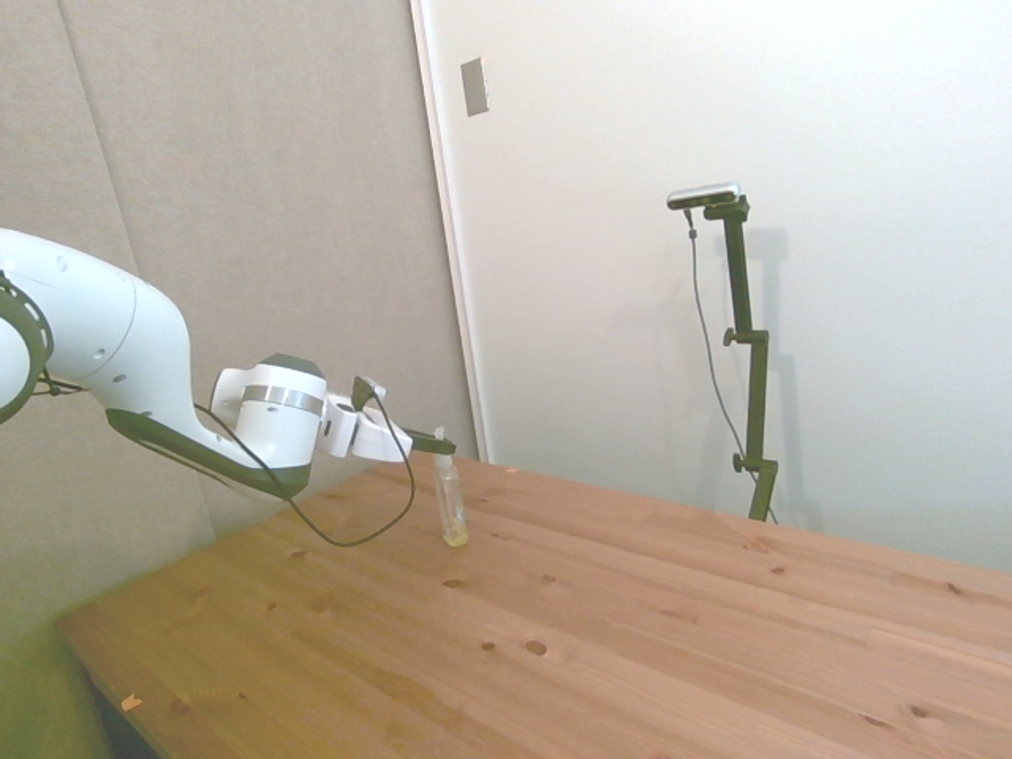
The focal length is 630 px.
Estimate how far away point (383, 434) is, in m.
0.84
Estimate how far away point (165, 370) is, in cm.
58.3
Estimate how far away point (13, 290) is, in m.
0.44
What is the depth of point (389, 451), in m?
0.84
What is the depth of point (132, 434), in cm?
59.9
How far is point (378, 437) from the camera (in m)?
0.84
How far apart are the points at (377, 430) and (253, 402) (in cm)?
16.2
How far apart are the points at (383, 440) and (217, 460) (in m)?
0.23
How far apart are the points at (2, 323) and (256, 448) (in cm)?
34.9
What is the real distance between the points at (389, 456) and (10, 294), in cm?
48.7
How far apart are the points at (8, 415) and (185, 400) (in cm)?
20.6
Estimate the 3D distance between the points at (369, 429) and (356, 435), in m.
0.02
